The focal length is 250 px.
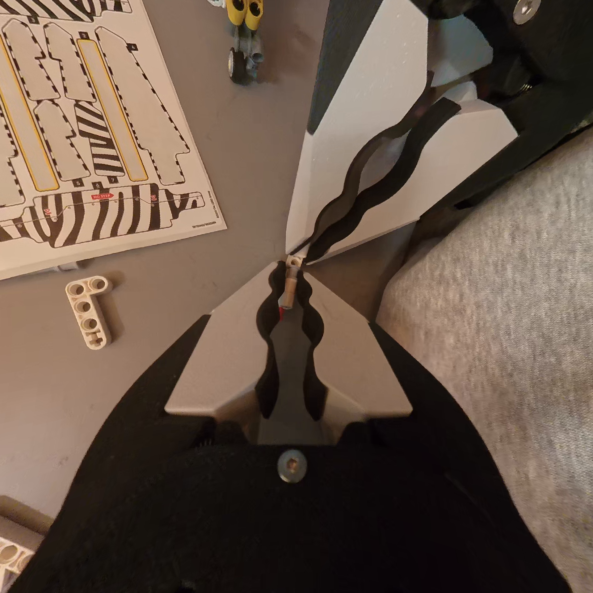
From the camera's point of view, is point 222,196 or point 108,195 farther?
point 222,196

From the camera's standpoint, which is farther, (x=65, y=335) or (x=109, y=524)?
(x=65, y=335)

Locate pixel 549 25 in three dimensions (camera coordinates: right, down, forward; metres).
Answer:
(0.068, -0.073, 0.067)

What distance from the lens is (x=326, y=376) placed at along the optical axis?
2.89 inches

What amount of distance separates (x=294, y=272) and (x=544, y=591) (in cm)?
12.5

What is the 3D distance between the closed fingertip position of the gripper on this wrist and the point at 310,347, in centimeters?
4.6

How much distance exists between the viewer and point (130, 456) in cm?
5.5

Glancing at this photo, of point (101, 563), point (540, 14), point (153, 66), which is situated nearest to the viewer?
point (101, 563)

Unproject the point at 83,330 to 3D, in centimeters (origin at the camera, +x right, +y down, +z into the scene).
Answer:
(-9.3, 1.5, 10.8)

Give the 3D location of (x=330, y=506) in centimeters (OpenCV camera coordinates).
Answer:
(0.6, 3.8, 4.5)

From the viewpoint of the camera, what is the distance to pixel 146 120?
0.432 ft

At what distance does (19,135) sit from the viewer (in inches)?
4.35

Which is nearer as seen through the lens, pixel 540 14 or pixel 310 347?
pixel 540 14

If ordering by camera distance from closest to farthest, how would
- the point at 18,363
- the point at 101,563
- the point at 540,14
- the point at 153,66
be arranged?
the point at 101,563 → the point at 540,14 → the point at 18,363 → the point at 153,66

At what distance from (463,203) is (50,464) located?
26.0 cm

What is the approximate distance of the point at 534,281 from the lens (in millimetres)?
102

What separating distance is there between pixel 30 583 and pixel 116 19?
218 mm

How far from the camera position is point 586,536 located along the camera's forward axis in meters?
0.083

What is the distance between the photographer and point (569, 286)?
0.095 metres

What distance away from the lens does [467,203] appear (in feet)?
0.528

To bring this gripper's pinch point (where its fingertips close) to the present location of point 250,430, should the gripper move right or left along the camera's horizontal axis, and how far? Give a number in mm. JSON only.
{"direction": "left", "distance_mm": 25}

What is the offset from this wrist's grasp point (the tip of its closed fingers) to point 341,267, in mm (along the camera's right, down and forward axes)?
(31, -6, 16)

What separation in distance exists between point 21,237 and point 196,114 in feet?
0.348

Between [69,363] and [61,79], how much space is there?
0.441ft

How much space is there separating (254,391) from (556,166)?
0.154m

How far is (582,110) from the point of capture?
0.083m

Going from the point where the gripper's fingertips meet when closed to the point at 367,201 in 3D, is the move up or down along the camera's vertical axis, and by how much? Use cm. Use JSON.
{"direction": "up", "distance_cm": 2.9}
